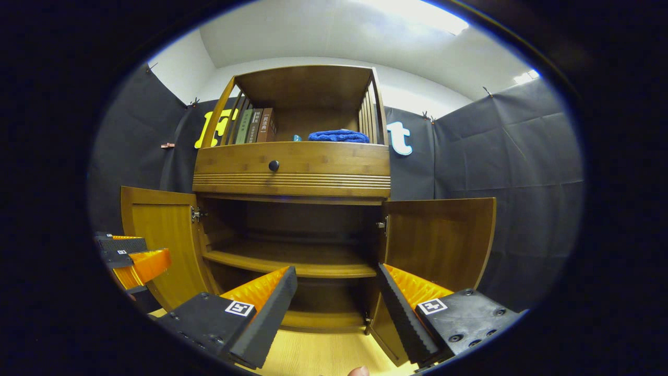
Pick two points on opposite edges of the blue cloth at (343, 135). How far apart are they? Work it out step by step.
Actual size ≈ 18.1 cm
Edge pixels: (309, 134), (368, 136)
Size in pixels = √((368 − 309)² + (136 − 134)²) = 59 px
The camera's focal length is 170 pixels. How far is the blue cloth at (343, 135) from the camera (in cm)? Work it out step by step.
Depth = focal length × actual size / size in pixels = 170 × 18.1 / 59 = 52.2 cm
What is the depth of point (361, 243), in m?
0.71
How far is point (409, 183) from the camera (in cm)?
104.0
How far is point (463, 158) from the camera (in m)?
0.84
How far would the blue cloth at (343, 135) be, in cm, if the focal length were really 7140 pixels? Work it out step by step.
Depth = focal length × actual size / size in pixels = 7140 × 18.1 / 59 = 2190.4 cm
